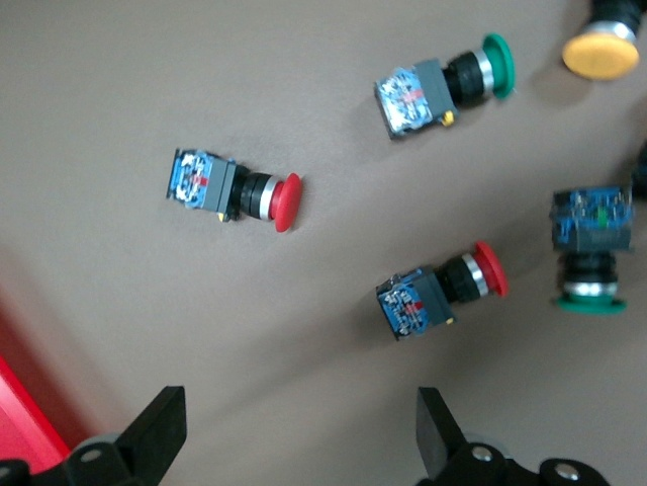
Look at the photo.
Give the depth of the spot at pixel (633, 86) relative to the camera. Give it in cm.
25

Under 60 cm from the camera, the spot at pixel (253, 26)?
yes

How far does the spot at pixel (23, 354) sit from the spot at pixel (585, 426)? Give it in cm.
41

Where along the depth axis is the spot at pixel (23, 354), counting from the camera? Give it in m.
0.29

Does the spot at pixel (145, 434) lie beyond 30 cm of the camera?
no

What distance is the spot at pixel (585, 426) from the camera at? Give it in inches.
11

